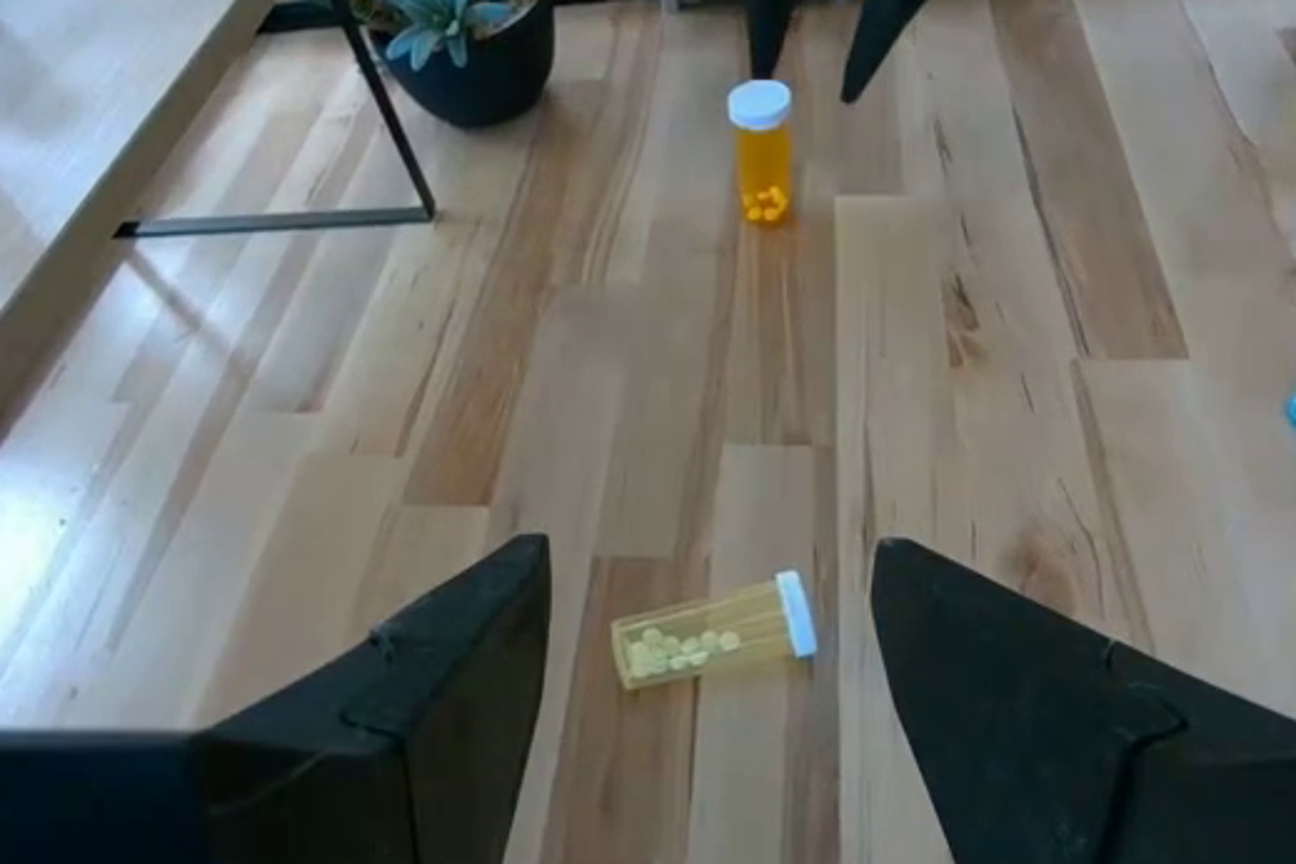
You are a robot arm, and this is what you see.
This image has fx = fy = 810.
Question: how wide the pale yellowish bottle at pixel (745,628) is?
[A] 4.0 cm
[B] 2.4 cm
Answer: B

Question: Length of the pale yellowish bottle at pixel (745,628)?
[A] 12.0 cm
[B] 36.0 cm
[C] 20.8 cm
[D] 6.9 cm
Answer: D

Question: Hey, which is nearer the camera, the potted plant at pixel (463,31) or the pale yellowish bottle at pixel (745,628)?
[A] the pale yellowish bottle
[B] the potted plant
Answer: A

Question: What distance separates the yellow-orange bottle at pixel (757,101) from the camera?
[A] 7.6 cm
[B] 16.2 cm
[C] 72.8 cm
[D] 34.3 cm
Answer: D

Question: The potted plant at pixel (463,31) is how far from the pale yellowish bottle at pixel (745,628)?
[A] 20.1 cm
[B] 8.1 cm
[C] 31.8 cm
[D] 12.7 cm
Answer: C

